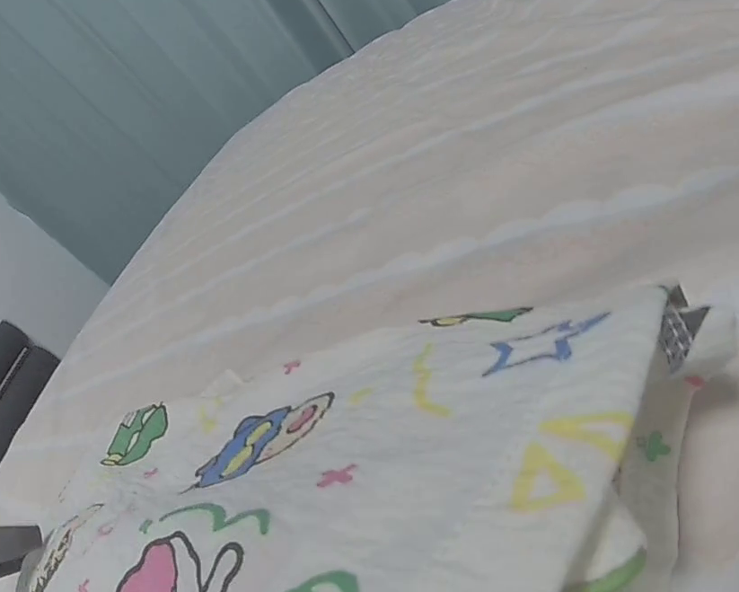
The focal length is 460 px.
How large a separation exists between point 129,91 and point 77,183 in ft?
1.826

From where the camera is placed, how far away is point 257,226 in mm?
456

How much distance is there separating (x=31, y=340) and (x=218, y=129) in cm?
128.6

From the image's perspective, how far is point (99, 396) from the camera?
42.0cm

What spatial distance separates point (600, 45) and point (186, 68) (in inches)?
58.38

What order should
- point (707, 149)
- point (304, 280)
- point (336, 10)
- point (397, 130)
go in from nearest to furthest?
1. point (707, 149)
2. point (304, 280)
3. point (397, 130)
4. point (336, 10)

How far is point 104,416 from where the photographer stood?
0.370 meters

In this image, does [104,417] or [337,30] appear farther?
[337,30]

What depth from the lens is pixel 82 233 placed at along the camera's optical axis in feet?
6.770

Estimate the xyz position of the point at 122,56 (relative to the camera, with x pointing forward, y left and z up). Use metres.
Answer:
(1.467, 0.817, 0.845)

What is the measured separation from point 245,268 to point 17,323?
6.947 feet

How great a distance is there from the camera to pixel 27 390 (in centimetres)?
178.7

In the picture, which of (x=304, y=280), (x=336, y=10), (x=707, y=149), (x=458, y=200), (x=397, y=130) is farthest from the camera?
(x=336, y=10)

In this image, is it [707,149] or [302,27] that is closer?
[707,149]

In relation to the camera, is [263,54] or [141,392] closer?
[141,392]

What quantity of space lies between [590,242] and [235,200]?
20.76 inches

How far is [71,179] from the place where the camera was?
1.851 m

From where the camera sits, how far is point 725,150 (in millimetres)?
166

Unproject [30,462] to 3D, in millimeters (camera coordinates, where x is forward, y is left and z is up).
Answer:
(451, 401, -166)

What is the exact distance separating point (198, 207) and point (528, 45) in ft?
1.885

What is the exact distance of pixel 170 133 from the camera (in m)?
1.651

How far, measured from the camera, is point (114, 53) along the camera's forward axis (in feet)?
4.799

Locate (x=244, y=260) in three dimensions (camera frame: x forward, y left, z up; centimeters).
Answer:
(40.2, 10.6, 3.2)
